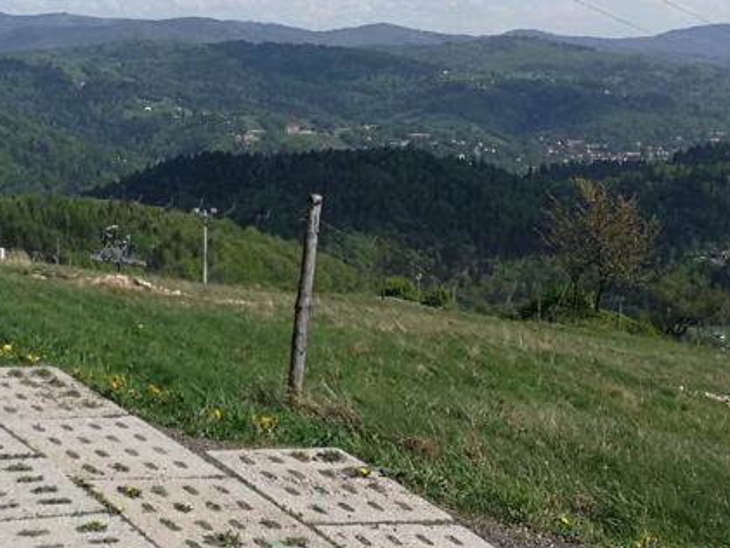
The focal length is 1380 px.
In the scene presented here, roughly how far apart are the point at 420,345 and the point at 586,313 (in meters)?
45.3

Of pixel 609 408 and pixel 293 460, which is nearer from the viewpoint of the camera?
pixel 293 460

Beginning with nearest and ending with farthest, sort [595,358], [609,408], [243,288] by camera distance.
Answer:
[609,408]
[595,358]
[243,288]

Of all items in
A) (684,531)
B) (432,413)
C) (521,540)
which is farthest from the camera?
(432,413)

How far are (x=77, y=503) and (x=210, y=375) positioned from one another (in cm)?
564

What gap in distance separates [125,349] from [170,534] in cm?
859

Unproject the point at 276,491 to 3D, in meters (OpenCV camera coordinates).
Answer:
(-0.51, 1.24, 7.86)

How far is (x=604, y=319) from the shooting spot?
228 ft

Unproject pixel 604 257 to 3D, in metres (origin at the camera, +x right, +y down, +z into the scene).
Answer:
(13.65, -0.95, 81.45)

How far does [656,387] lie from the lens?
92.3 feet

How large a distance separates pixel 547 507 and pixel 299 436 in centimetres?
171

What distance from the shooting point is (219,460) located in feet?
27.5

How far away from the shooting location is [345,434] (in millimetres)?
9694

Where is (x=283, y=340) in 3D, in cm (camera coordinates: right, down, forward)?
(-136, 111, 2296)

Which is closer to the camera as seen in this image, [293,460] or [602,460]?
[293,460]

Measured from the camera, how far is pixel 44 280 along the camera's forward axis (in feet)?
96.9

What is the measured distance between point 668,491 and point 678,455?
2.36m

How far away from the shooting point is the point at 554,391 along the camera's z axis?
75.9 ft

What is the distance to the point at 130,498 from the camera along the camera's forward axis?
7.16 metres

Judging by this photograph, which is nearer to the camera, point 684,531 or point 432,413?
point 684,531

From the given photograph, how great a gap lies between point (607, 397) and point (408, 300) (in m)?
38.0

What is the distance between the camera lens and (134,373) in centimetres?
1119

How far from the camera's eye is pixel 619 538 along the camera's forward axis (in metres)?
8.77
